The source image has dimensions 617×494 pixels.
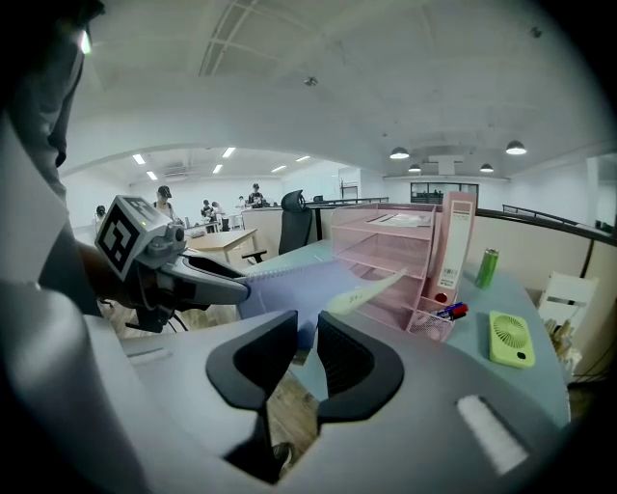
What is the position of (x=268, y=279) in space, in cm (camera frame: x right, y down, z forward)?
(-5.0, 4.5, 16.5)

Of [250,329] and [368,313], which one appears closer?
[250,329]

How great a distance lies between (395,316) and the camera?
0.337 metres

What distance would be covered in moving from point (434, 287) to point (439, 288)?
1.2 centimetres

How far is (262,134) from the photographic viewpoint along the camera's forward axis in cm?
226.0

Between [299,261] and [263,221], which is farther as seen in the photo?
[263,221]

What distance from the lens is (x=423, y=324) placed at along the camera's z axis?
0.820ft

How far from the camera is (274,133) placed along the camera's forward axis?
2380mm

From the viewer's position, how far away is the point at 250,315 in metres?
0.155

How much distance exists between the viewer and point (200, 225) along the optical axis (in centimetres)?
364.0

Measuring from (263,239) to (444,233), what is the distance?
1.922m

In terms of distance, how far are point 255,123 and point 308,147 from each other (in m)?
1.274

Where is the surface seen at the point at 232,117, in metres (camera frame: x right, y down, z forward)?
(-1.287, -2.056, 1.795)

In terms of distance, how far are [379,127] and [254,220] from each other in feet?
14.598

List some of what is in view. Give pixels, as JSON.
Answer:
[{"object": "organizer", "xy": [384, 252]}, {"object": "notebook", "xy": [297, 286]}]

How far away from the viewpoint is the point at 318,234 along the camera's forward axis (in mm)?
1199

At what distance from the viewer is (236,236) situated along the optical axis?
1556mm

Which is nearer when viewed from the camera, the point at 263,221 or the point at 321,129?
the point at 263,221
